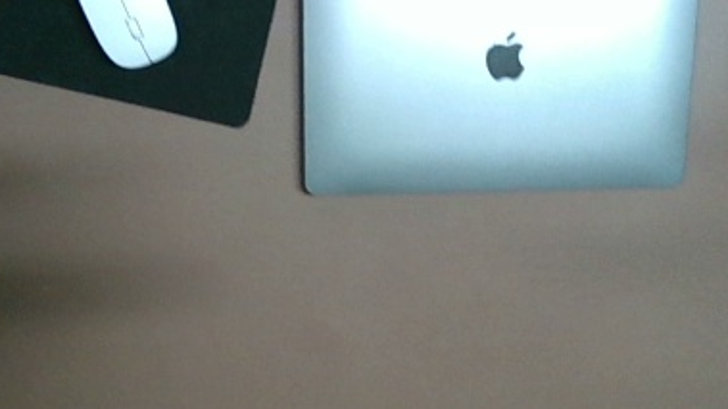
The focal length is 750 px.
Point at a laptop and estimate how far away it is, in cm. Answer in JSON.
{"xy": [494, 50], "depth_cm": 56.4}
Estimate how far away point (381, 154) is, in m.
0.57
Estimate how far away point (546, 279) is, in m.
0.60
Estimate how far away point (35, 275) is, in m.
0.58
